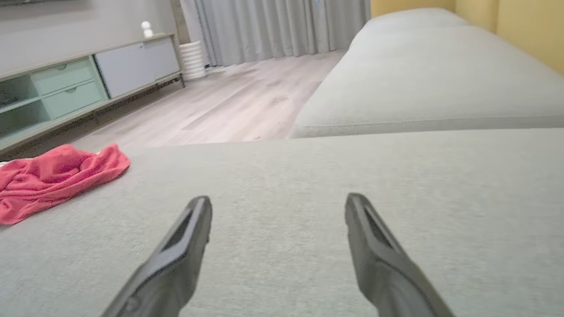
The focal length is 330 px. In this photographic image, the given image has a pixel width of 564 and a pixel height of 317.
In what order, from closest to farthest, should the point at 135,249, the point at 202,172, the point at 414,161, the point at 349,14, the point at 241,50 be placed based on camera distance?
1. the point at 135,249
2. the point at 414,161
3. the point at 202,172
4. the point at 349,14
5. the point at 241,50

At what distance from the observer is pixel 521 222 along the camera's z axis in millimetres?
248

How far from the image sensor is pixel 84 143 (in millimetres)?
2100

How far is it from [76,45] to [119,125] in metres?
0.795

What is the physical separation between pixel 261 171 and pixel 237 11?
3940 mm

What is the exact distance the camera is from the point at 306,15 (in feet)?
12.084

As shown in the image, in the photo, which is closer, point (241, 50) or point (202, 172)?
point (202, 172)

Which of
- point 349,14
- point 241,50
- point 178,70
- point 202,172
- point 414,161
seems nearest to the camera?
point 414,161

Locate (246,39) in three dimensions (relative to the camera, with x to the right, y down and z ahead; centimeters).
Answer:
(-42.8, -140.8, 400.8)

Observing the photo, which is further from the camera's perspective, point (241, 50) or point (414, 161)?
point (241, 50)

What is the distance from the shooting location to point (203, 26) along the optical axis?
409.6 centimetres

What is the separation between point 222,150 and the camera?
495mm

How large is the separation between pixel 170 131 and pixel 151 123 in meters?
0.310

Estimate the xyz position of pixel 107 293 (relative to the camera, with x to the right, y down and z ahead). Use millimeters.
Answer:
(-142, 110, 257)

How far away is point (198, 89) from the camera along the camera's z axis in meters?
3.070

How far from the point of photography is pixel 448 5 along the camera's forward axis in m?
2.455

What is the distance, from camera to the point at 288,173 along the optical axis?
14.86 inches

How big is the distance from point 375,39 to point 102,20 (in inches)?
96.15

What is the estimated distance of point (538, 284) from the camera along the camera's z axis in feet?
0.653

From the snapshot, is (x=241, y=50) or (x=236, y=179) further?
(x=241, y=50)

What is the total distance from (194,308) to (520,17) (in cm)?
133.1

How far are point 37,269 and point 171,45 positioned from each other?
3.101m

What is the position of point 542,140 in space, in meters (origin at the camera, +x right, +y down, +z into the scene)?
(0.290, -0.020, 0.369)
